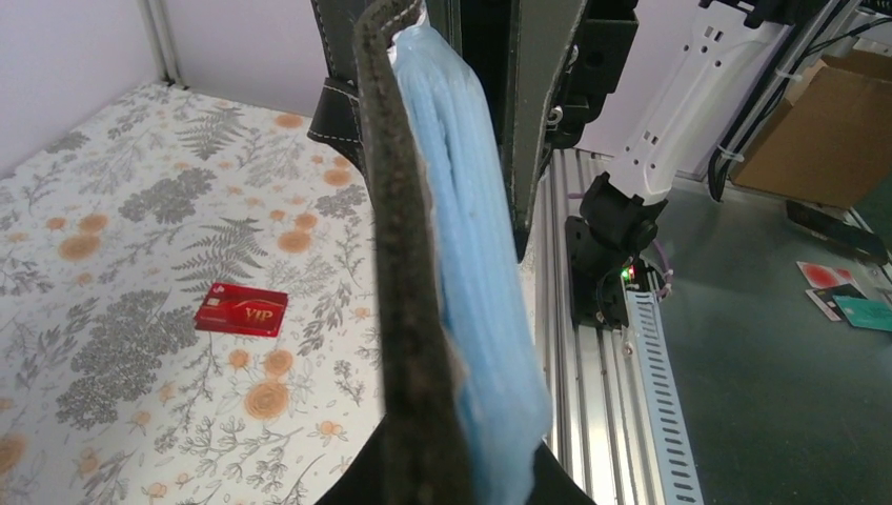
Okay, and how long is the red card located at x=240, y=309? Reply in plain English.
The overall length of the red card located at x=240, y=309 works out to 8.7cm.
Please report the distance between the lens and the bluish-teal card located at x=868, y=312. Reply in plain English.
The estimated depth of the bluish-teal card located at x=868, y=312 from the camera is 65.4cm.
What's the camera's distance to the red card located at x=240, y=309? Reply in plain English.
In camera coordinates, the red card located at x=240, y=309 has a depth of 49.8cm.
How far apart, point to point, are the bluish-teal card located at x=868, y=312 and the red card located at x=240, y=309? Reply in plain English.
The red card located at x=240, y=309 lies at a distance from the bluish-teal card located at x=868, y=312 of about 85.3cm.
